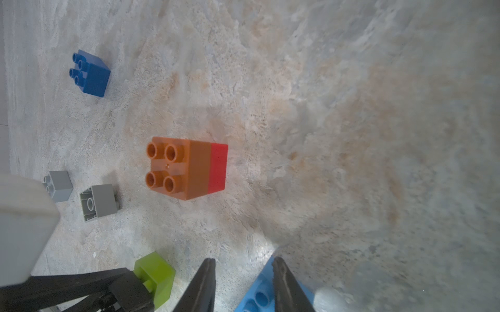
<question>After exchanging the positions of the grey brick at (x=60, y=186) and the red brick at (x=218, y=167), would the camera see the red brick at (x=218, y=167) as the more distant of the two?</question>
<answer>Yes</answer>
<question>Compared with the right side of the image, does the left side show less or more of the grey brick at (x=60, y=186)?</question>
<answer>More</answer>
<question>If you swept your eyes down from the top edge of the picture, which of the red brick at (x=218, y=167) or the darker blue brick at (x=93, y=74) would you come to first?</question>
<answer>The darker blue brick</answer>
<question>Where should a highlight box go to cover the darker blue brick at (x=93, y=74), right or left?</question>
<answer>Left</answer>
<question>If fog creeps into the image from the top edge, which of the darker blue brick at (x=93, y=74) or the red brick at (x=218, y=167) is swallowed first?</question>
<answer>The darker blue brick</answer>
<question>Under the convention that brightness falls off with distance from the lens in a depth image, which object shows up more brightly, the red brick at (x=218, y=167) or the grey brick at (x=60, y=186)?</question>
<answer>The red brick</answer>
